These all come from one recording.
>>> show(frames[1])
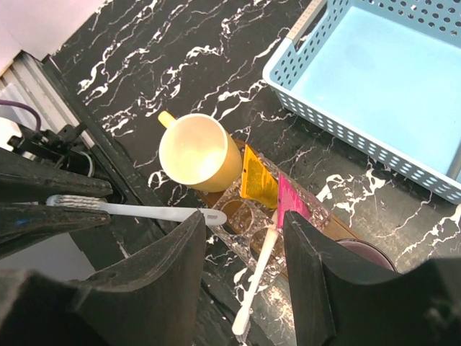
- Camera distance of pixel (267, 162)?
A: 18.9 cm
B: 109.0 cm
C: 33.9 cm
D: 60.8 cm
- C
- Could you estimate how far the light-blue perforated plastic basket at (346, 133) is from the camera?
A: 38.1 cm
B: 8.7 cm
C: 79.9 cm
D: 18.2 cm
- A
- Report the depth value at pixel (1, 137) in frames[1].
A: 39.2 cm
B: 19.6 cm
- A
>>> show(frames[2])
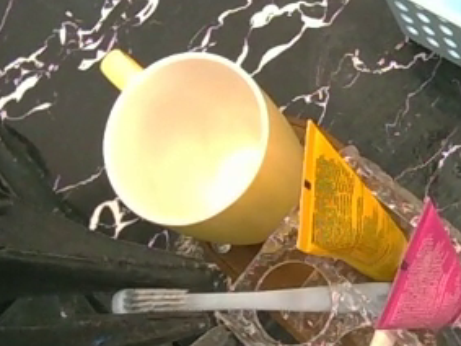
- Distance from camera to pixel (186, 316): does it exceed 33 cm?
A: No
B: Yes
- A
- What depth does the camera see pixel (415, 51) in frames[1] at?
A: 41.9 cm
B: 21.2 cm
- A
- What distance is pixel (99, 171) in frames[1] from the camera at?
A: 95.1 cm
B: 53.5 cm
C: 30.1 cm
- B
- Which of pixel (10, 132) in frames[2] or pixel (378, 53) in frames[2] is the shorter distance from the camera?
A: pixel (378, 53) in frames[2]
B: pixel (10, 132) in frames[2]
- A
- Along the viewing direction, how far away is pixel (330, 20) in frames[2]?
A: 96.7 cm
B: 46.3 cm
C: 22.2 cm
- B
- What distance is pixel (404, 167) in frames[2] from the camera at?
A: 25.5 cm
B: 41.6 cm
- B
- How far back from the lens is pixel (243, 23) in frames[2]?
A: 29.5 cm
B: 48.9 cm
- B
